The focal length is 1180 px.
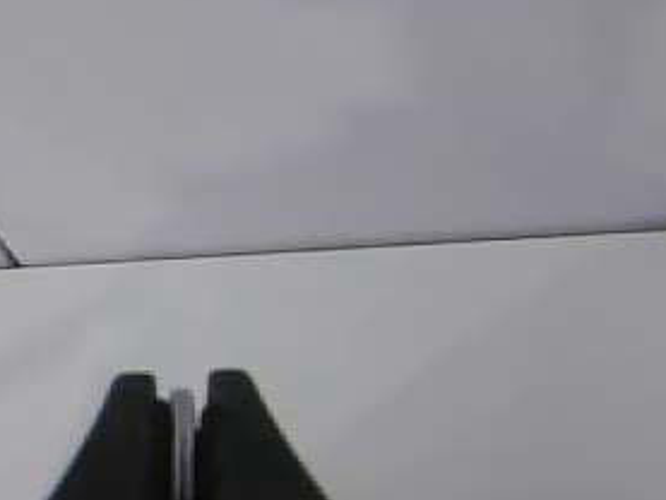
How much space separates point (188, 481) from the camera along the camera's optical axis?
0.350 feet

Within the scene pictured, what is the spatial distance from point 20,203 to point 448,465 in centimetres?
15.1

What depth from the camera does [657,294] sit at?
1.147 feet

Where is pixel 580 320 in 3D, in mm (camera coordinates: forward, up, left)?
(350, -20, -70)

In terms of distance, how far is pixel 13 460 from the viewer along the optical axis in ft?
1.185

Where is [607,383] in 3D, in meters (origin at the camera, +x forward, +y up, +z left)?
(0.337, -0.036, -0.074)

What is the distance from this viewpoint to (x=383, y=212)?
14.29 inches

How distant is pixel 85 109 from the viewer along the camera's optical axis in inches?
12.26

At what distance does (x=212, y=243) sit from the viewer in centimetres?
38.4

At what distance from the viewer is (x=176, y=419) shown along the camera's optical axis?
10.5cm

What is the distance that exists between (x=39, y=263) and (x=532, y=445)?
0.177 m

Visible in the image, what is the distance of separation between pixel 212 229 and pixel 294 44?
0.345 feet

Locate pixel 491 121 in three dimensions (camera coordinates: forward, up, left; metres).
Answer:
(0.314, 0.034, -0.041)

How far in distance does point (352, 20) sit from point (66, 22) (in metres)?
0.068

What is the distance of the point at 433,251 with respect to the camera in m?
0.373

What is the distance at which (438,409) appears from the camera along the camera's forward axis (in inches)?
13.49

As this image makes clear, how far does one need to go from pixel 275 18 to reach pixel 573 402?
0.138 meters

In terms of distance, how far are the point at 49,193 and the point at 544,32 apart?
0.158 metres
